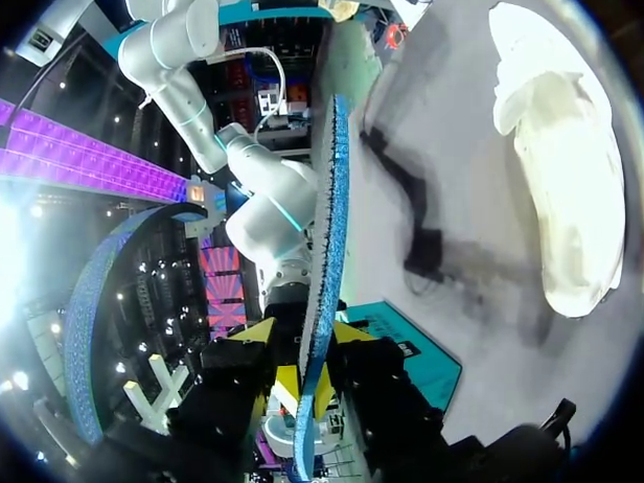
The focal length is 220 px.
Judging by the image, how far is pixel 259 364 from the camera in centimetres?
7.1

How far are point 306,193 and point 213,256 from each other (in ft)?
24.022

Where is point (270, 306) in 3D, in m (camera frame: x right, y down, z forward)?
(-0.051, 0.065, 0.210)

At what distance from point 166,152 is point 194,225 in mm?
2664

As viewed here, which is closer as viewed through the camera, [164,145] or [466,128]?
[466,128]

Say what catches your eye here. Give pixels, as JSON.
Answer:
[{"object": "insole", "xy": [330, 251]}]

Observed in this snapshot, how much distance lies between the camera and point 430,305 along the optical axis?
0.398 meters

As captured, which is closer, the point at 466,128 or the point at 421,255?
the point at 466,128

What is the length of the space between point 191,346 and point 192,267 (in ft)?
9.065

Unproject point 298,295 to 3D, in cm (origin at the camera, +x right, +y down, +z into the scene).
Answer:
(-2.5, 5.8, 23.2)

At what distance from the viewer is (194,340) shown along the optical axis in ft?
20.210

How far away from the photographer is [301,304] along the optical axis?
215mm

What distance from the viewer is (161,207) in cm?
465.1

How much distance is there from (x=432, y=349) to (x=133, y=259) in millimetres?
6039

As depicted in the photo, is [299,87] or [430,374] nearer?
[430,374]

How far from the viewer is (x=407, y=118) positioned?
1.274 ft

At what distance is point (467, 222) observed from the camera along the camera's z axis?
0.929 ft

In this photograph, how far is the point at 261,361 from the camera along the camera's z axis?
0.072 metres
